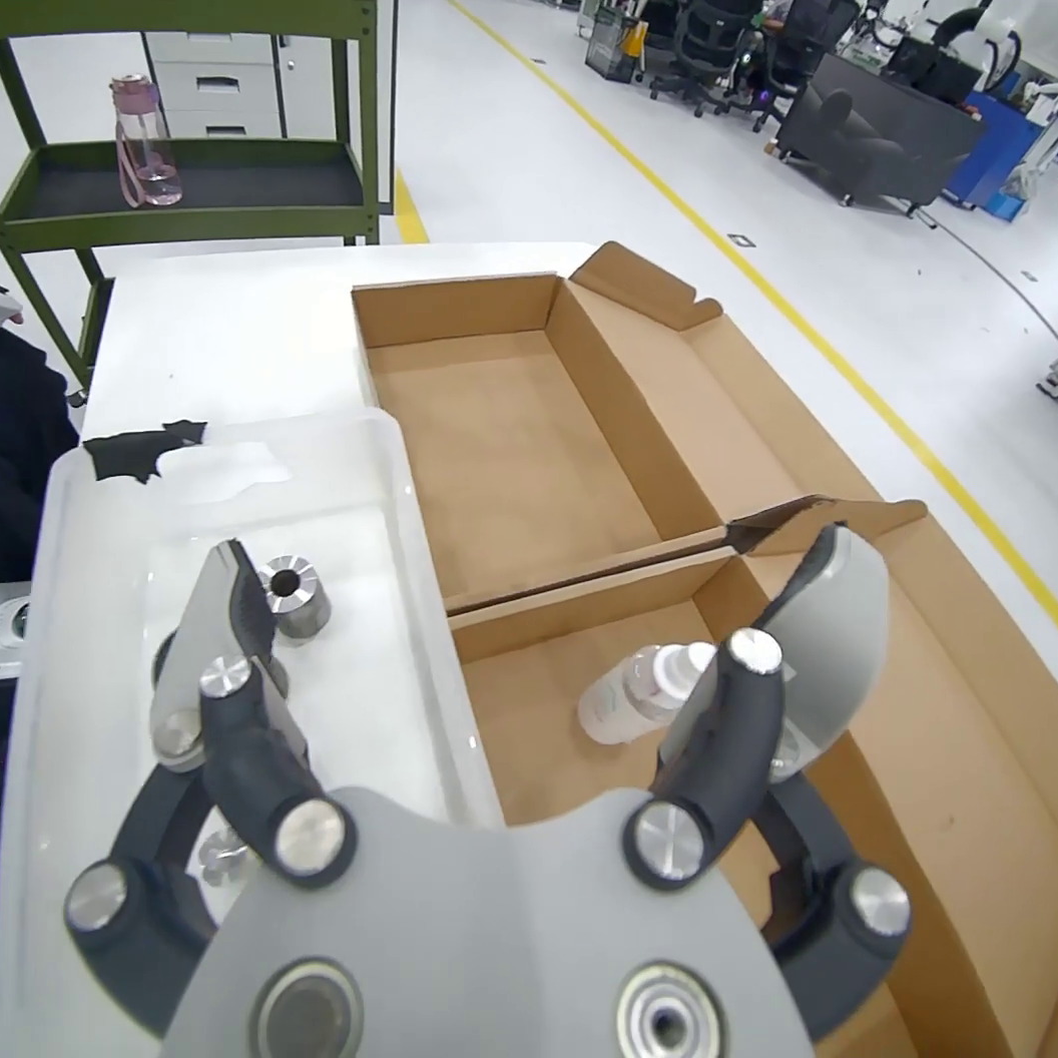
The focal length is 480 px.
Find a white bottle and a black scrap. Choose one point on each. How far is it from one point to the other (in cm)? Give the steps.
White bottle: pixel (641, 690), depth ~ 23.2 cm
Black scrap: pixel (143, 452), depth ~ 27.6 cm
Gap across the image ~ 30.8 cm
Depth gap = 27.6 - 23.2 = 4.4 cm
Distance = sqrt(gap across the image**2 + depth gap**2) = sqrt(30.8**2 + 4.4**2) = 31.1 cm
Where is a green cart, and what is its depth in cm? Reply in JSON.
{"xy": [185, 192], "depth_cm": 91.2}
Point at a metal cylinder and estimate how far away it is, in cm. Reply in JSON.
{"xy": [292, 595], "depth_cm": 28.5}
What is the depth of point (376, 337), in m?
0.47
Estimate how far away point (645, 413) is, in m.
0.40
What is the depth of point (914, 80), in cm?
223.7
